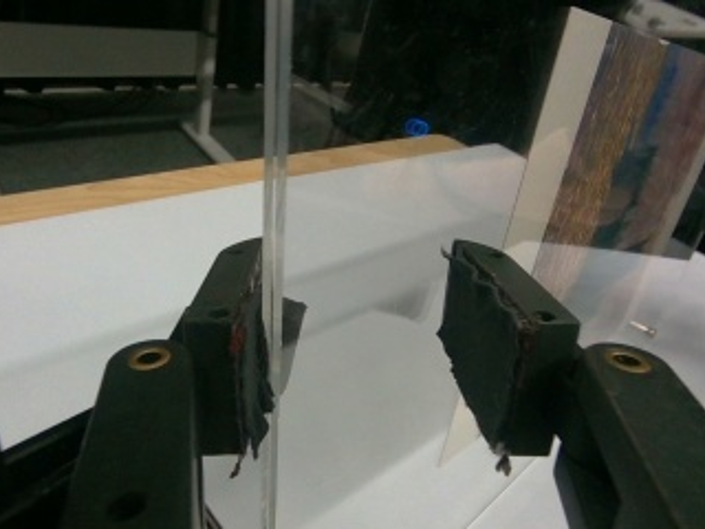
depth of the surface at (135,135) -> 174.1 cm
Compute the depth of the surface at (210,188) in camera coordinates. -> 38.9 cm
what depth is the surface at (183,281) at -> 28.1 cm
